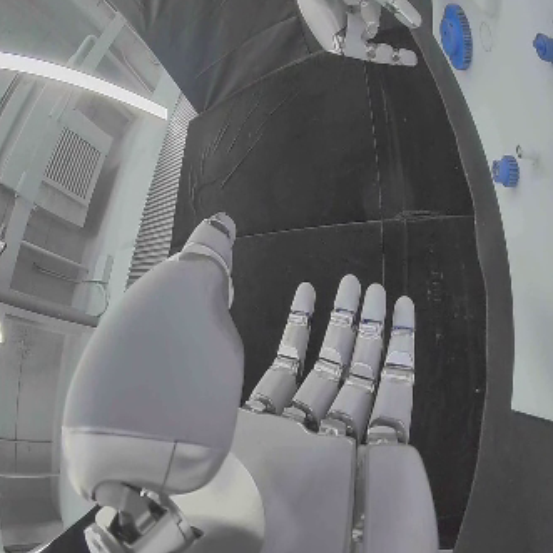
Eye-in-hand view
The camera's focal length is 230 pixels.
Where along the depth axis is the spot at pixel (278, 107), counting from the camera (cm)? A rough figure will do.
99
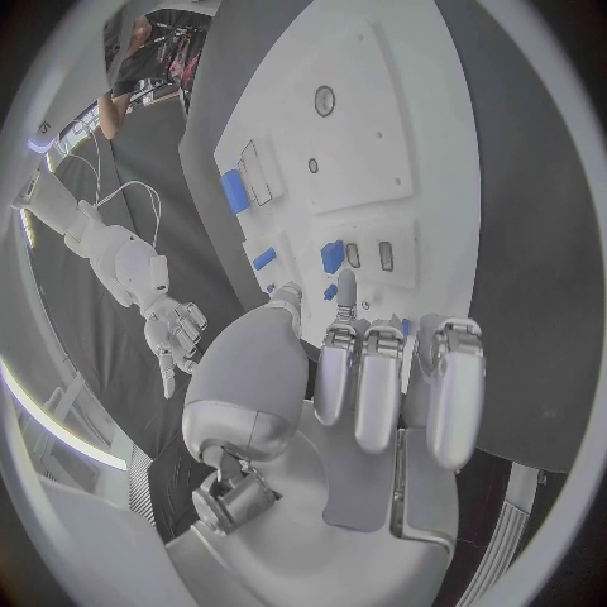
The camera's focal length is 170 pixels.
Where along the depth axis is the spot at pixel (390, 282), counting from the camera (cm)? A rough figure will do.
14
